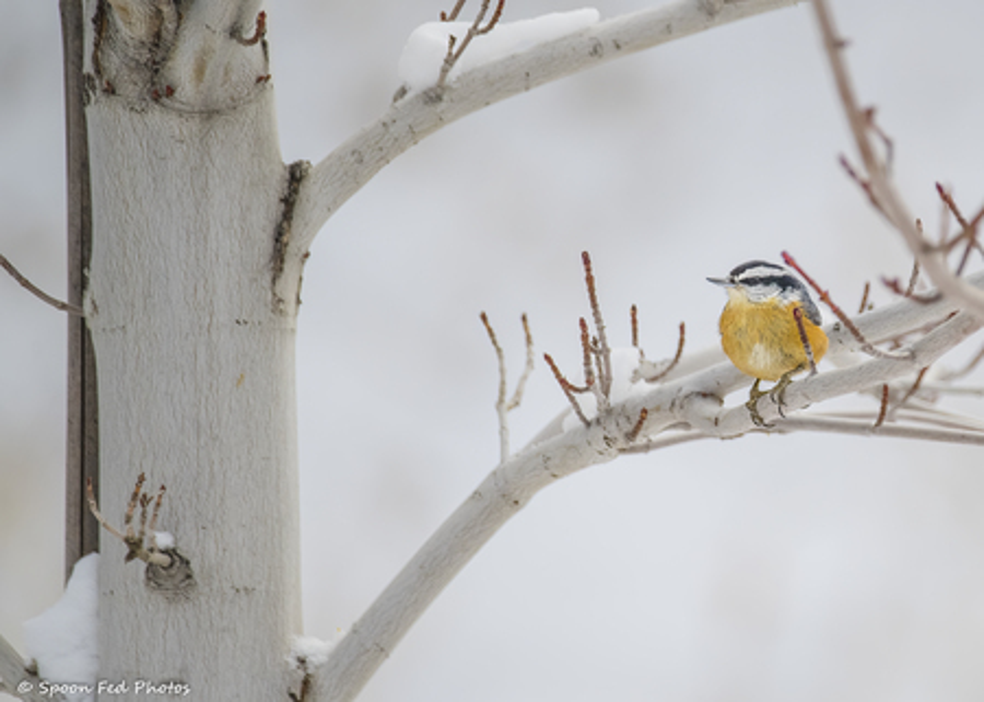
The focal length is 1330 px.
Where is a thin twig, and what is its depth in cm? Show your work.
Location: (501, 392)
Edges: (484, 313), (506, 458)
Apparent size = sqrt((506 - 484)^2 + (458 - 313)^2) = 147 px
Real size ≈ 7.3 cm
Depth = focal length * real size / apparent size = 1330 * 7.3 / 147 = 66.0 cm
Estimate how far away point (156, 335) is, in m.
0.63
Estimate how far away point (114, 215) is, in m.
0.63
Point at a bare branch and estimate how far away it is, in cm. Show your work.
Location: (600, 331)
Edges: (587, 252), (600, 410)
Apparent size = sqrt((600 - 587)^2 + (410 - 252)^2) = 159 px
Real size ≈ 6.9 cm
Depth = focal length * real size / apparent size = 1330 * 6.9 / 159 = 57.7 cm
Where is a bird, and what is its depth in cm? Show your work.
Location: (768, 329)
Edges: (759, 261), (781, 412)
Apparent size = sqrt((781 - 759)^2 + (412 - 261)^2) = 153 px
Real size ≈ 7.0 cm
Depth = focal length * real size / apparent size = 1330 * 7.0 / 153 = 60.8 cm
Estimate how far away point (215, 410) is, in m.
0.63
